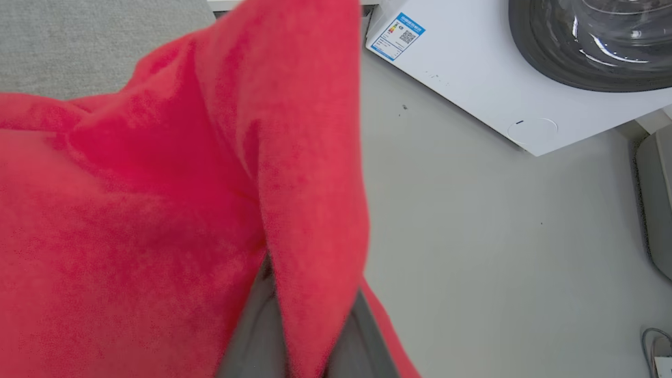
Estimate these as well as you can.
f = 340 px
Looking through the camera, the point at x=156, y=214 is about 124 millimeters away.
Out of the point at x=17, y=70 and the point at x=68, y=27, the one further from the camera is the point at x=68, y=27.
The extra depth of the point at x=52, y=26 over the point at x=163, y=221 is 40 millimeters.
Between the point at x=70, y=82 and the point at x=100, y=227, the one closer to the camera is the point at x=100, y=227.
